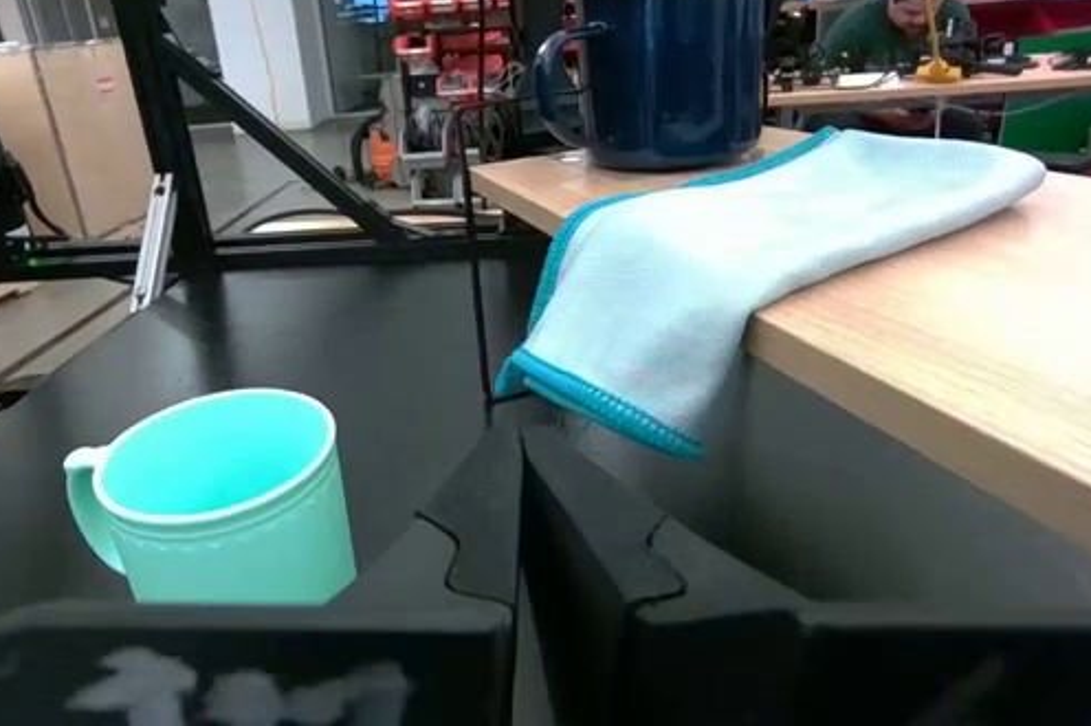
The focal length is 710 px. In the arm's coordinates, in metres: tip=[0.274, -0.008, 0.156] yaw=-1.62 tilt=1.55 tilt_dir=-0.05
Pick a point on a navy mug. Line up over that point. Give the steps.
Navy mug: at (669, 31)
Where the gripper would land: below the image
Offset right in the image: about 0.093 m
Offset up in the image: about 0.246 m
Image right, in the arm's axes = (cos(yaw), sin(yaw)) = (cos(-1.62), sin(-1.62)) = (-0.049, -0.999)
Image up, in the arm's axes = (-sin(yaw), cos(yaw)) = (0.999, -0.049)
Move = offset right * image right + offset up * image up = 0.093 * (-0.049, -0.999) + 0.246 * (0.999, -0.049) = (0.241, -0.105) m
Goal = tip + move = (0.274, -0.008) + (0.241, -0.105) = (0.515, -0.113) m
Length of the move = sqrt(0.241^2 + (-0.105)^2) = 0.263 m
Lined up already (within 0.02 m)? 0.263 >= 0.02, so no
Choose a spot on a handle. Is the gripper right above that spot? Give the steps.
Handle: at (590, 25)
Where the gripper would land: below the image
Offset right in the image: about 0.061 m
Offset up in the image: about 0.262 m
Image right, in the arm's axes = (cos(yaw), sin(yaw)) = (cos(-1.62), sin(-1.62)) = (-0.049, -0.999)
Image up, in the arm's axes = (-sin(yaw), cos(yaw)) = (0.999, -0.049)
Move = offset right * image right + offset up * image up = 0.061 * (-0.049, -0.999) + 0.262 * (0.999, -0.049) = (0.259, -0.074) m
Goal = tip + move = (0.274, -0.008) + (0.259, -0.074) = (0.533, -0.082) m
Length of the move = sqrt(0.259^2 + (-0.074)^2) = 0.269 m
Lined up (within 0.02 m)? 0.269 >= 0.02, so no
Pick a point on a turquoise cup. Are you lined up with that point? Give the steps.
Turquoise cup: at (218, 546)
Where the gripper would land: below the image
Offset right in the image: about -0.091 m
Offset up in the image: about 0.091 m
Image right, in the arm's axes = (cos(yaw), sin(yaw)) = (cos(-1.62), sin(-1.62)) = (-0.049, -0.999)
Image up, in the arm's axes = (-sin(yaw), cos(yaw)) = (0.999, -0.049)
Move = offset right * image right + offset up * image up = -0.091 * (-0.049, -0.999) + 0.091 * (0.999, -0.049) = (0.095, 0.086) m
Goal = tip + move = (0.274, -0.008) + (0.095, 0.086) = (0.369, 0.078) m
Length of the move = sqrt(0.095^2 + 0.086^2) = 0.128 m
Lined up (within 0.02 m)? 0.128 >= 0.02, so no
